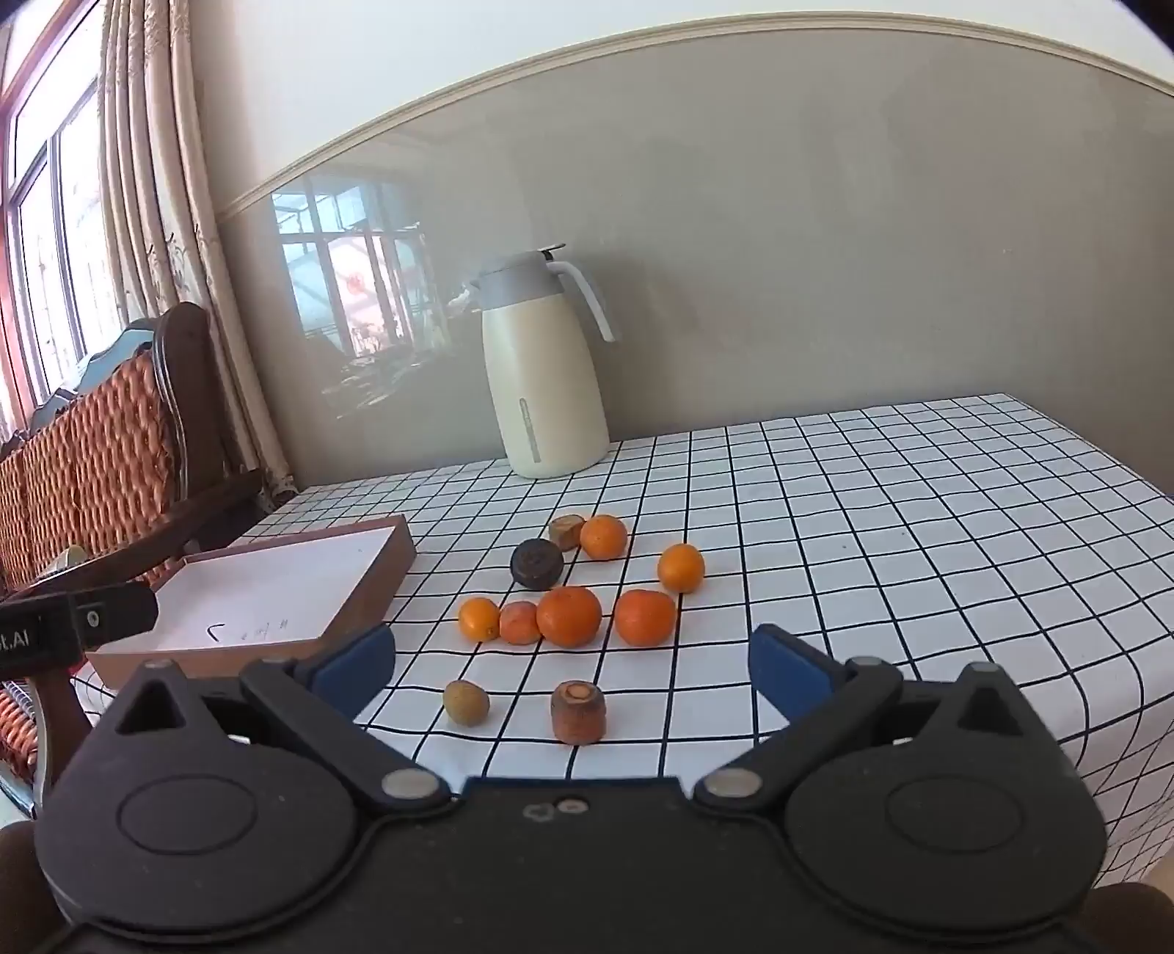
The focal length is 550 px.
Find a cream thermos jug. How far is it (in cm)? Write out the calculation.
Pixel: (544, 385)
Endpoints: (529, 252), (574, 471)
Apparent size = sqrt((574 - 529)**2 + (471 - 252)**2) = 224 px
Actual size ~ 27.8 cm
Depth = focal length * actual size / apparent size = 550 * 27.8 / 224 = 68.3 cm
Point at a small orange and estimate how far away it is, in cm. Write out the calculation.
Pixel: (569, 610)
Endpoints: (536, 617), (601, 617)
Apparent size = 601 - 536 = 65 px
Actual size ~ 4.6 cm
Depth = focal length * actual size / apparent size = 550 * 4.6 / 65 = 38.9 cm
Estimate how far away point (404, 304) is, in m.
0.75
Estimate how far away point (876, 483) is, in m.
0.54
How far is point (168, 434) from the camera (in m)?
0.74
